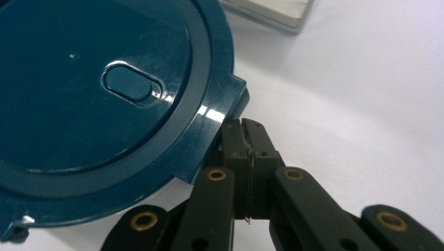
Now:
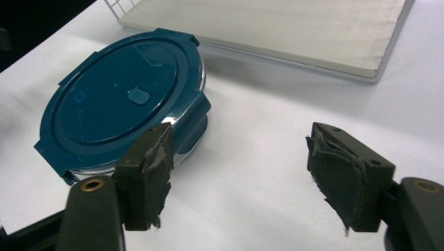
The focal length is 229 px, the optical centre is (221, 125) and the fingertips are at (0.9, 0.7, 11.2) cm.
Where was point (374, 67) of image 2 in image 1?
[297, 15]
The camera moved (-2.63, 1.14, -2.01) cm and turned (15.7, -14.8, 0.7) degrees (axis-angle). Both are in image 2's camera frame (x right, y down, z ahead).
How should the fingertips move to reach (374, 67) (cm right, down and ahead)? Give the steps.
In image 1: (297, 15)
Lens distortion: small
With the camera's turn undone = (297, 15) rotated by (-15.7, 14.8, -0.7) degrees = (358, 75)
Disparity in x = 358 - 374 = -16 px
Pixels from centre = 358 - 221 = 137 px
Depth = (focal length * move right - pixels from centre * move ahead) / disparity = (229 * (-2.63) - 137 * (-2.01)) / (-16) = (-602.27 - (-275.37)) / (-16) = -326.9 / (-16) = 20.4 cm
Right of the camera ~ 13.8 cm
Down from the camera ~ -5.2 cm
From the fingertips = (right, down, depth) - fingertips = (13.8, -5.2, 20.4) - (0.9, 0.7, 11.2) = (12.9, -5.9, 9.2) cm
Would closing now pinch that exact spot? no
